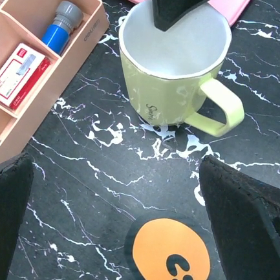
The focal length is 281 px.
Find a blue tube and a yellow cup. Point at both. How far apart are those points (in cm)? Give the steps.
Blue tube: pixel (61, 25), depth ≈ 33.3 cm
Yellow cup: pixel (161, 92), depth ≈ 21.3 cm
Offset in the image plane ≈ 14.0 cm
Depth offset = 33.3 − 21.3 = 12.0 cm
Straight-line distance = √(offset in the image plane² + depth offset²) = √(14.0² + 12.0²) = 18.4 cm
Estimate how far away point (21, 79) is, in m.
0.306
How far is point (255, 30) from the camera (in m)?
0.322
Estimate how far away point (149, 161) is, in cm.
30.0
